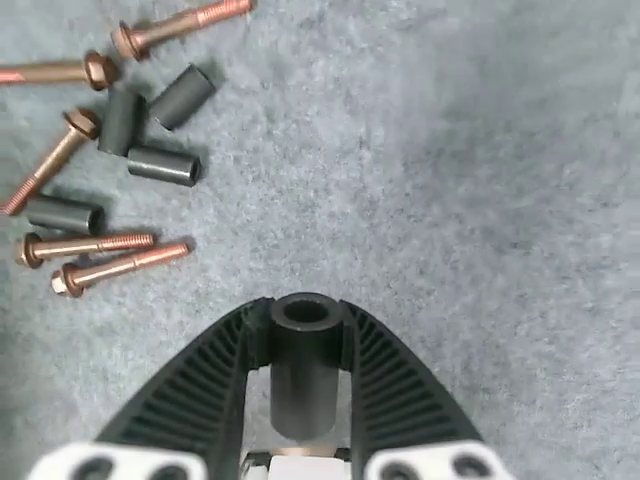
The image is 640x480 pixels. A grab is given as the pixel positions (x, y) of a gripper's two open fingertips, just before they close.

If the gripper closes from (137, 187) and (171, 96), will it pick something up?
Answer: No

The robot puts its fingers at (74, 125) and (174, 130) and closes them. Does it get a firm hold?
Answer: No

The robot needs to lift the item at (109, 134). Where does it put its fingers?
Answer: [[128, 187], [136, 80]]

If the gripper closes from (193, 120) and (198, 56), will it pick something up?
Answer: No

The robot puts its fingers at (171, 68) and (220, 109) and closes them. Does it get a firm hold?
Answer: Yes

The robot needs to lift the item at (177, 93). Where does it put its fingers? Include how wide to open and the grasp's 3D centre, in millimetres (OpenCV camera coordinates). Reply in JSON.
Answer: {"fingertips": [[166, 80], [204, 121]], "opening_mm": 30, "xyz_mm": [-71, -72, 248]}

